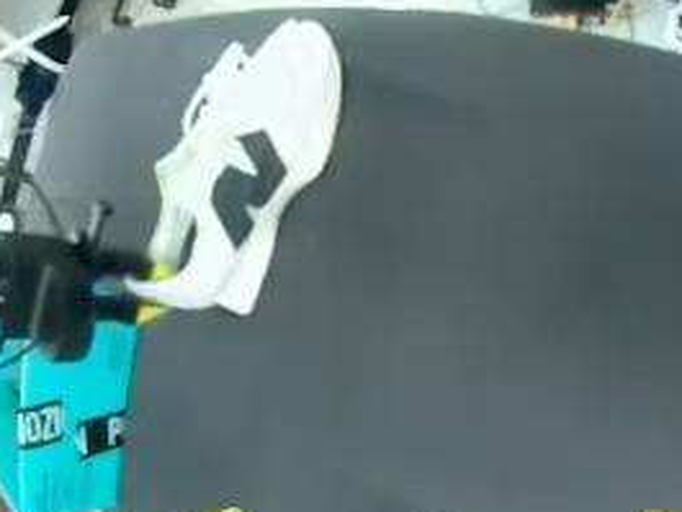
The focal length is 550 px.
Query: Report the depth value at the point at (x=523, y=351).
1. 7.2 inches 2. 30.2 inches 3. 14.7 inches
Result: 3
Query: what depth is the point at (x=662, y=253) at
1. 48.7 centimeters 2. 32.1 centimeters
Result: 2
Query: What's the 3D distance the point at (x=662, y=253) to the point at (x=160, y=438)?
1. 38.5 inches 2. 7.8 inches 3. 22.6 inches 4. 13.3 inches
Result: 3
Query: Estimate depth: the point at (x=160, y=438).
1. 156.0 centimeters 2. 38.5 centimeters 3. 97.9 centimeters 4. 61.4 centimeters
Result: 4
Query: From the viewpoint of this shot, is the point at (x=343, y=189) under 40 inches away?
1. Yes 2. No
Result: 1
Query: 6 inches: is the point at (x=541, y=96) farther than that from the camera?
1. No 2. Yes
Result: 2
